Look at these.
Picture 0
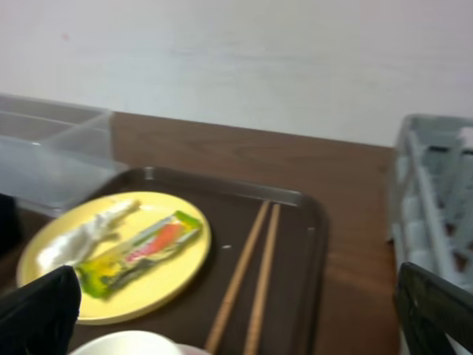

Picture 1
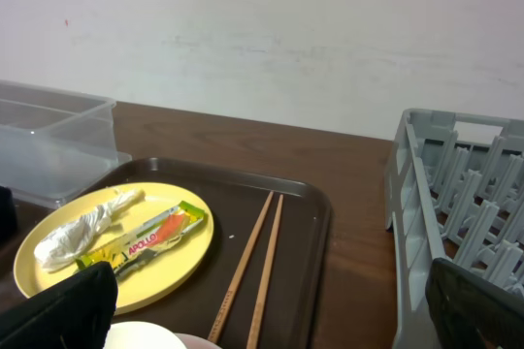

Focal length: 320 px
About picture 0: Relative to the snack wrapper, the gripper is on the right.
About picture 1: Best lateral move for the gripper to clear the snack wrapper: right.
